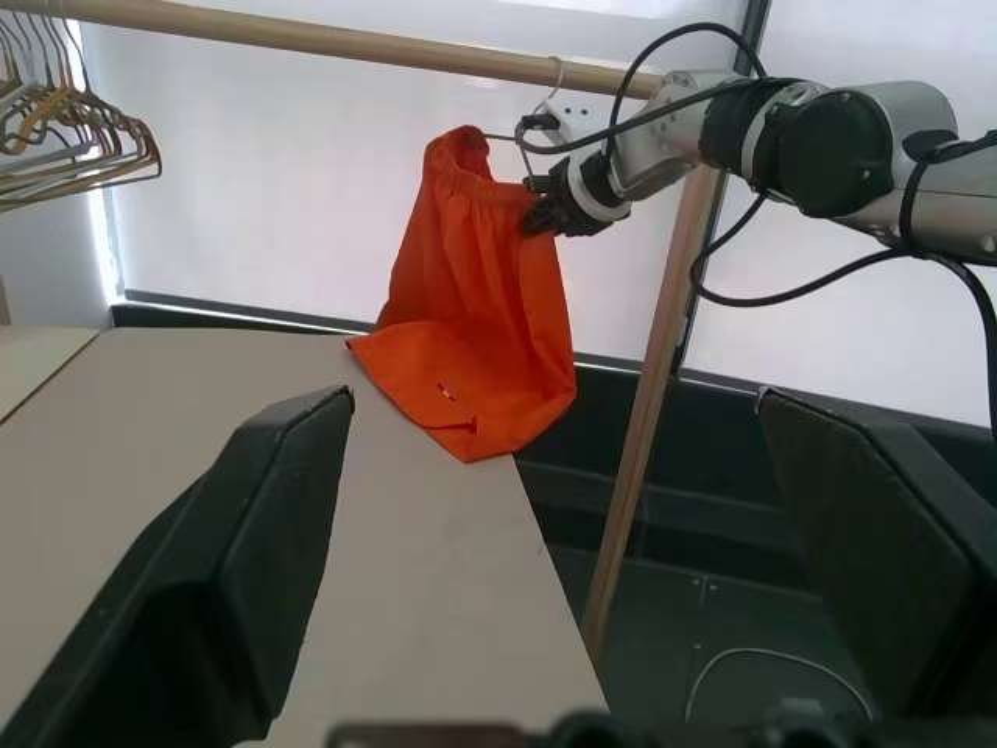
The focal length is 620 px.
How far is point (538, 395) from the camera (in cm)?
58.7
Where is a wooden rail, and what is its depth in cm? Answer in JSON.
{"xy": [310, 39], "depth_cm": 60.5}
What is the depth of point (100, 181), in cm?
61.5
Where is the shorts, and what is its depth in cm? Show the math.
Location: (475, 295)
Endpoints: (374, 384), (550, 232)
Size in pixels = sqrt((550 - 374)^2 + (384 - 232)^2) = 233 px
Actual size ≈ 21.7 cm
Distance from the camera = focal length * actual size / size in pixels = 620 * 21.7 / 233 = 57.7 cm
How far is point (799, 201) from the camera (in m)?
0.344
